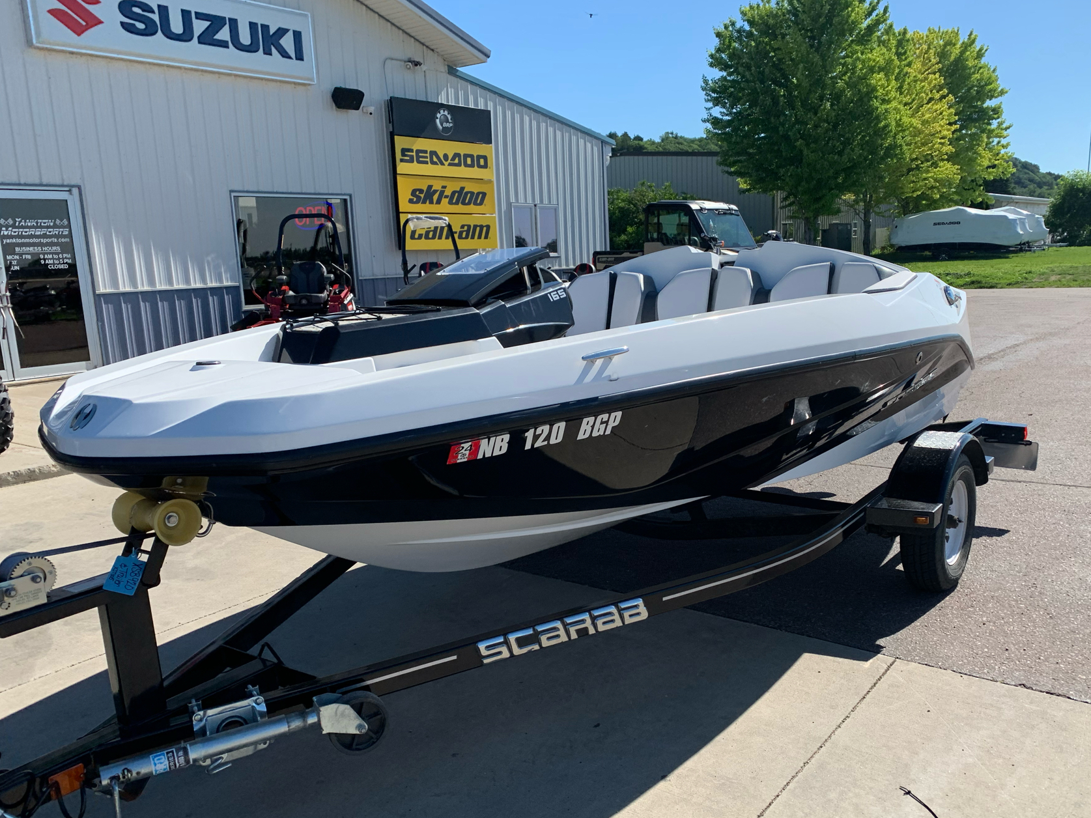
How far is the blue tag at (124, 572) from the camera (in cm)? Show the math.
Opposite edges: (133, 555), (117, 592)
Real size ≈ 9.7 cm
Size in pixels = sqrt((133 - 117)^2 + (592 - 555)^2) = 40 px
Focal length ≈ 910 px
Depth = focal length * real size / size in pixels = 910 * 9.7 / 40 = 220.7 cm
